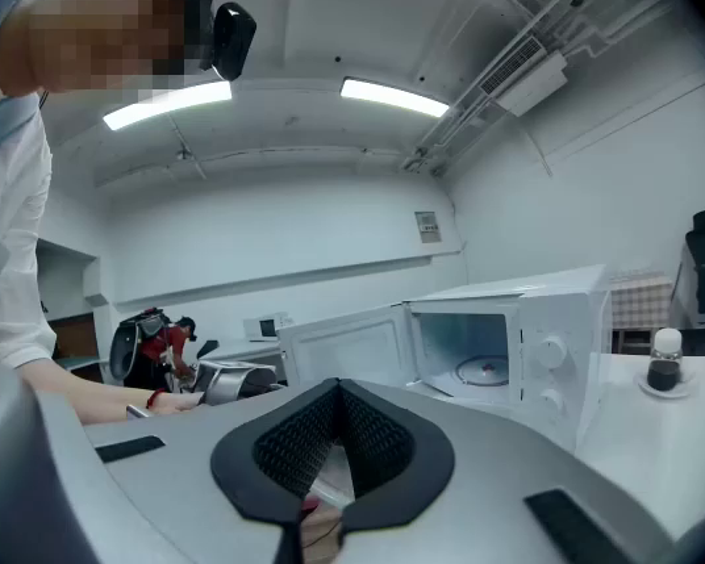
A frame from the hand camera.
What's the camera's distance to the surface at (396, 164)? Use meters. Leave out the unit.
3.17
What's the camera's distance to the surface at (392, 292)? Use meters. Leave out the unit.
3.01
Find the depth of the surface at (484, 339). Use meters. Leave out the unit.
0.58
